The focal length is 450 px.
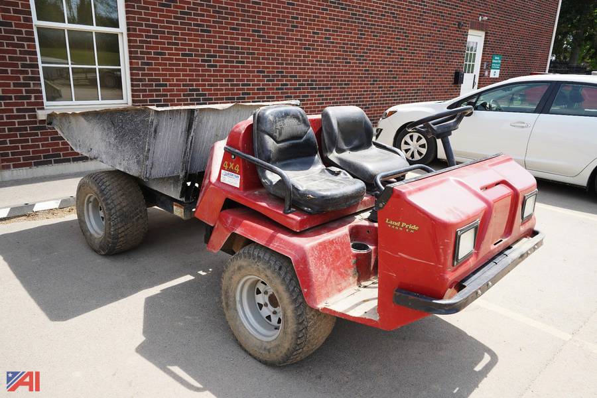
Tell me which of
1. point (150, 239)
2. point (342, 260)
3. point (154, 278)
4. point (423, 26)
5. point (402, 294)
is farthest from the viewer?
point (423, 26)

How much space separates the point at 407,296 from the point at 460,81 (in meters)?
12.0

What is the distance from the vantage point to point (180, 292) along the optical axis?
11.8 feet

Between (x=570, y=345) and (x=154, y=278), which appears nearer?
(x=570, y=345)

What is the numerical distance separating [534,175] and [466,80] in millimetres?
7639

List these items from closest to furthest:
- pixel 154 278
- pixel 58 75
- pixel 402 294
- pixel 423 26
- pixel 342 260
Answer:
1. pixel 402 294
2. pixel 342 260
3. pixel 154 278
4. pixel 58 75
5. pixel 423 26

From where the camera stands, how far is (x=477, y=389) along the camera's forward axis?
8.55 ft

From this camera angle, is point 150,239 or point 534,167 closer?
point 150,239

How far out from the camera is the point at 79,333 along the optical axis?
2979 mm

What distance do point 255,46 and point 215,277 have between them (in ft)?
16.5

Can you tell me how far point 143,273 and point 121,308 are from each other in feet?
1.88

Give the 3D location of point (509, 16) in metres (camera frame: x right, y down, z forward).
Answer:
(6.57, -5.70, 14.01)

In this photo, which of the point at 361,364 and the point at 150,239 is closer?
the point at 361,364

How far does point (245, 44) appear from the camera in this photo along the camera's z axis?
7.47 metres

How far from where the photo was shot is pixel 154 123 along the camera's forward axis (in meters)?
3.43

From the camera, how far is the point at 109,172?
410cm

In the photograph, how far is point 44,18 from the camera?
558 centimetres

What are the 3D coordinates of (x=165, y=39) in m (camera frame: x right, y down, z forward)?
(-1.91, -2.30, 6.46)

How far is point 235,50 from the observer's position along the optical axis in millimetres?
7355

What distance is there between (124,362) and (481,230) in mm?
2215

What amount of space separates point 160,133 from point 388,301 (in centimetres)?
220

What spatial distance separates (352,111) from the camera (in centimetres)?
377

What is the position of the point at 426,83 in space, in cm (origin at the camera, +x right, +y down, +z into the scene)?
(338, -303, 1184)
